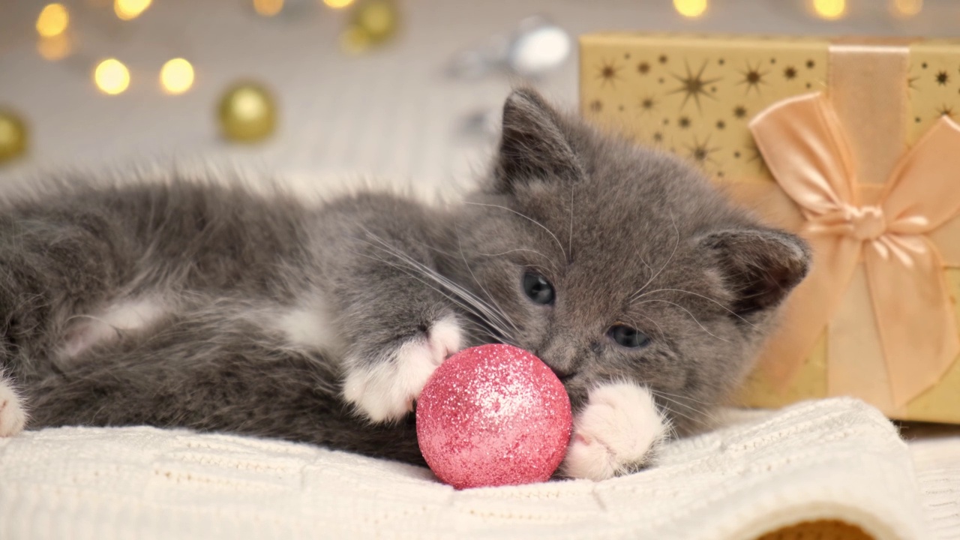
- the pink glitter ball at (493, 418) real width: 4 cm
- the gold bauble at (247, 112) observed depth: 67 cm
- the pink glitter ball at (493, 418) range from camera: 36 cm
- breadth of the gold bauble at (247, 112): 3 cm
